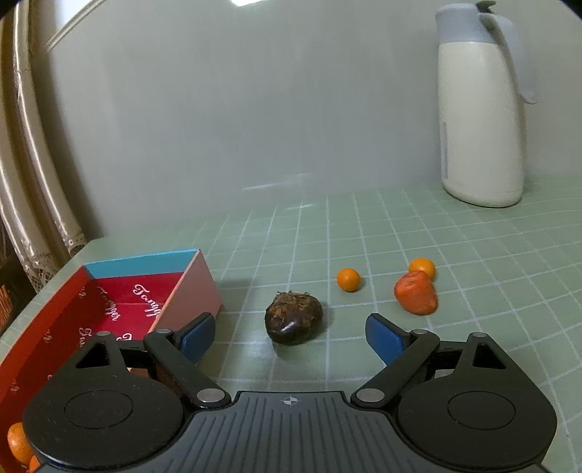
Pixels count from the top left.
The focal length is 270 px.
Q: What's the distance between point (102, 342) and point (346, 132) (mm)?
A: ~403 millimeters
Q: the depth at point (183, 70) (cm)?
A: ~35.5 centimeters
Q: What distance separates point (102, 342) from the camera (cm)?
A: ~7.7 centimeters
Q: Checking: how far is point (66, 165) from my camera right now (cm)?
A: ~46.4 centimeters
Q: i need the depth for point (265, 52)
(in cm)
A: ~33.1 centimeters
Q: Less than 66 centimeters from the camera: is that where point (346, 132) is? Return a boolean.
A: true
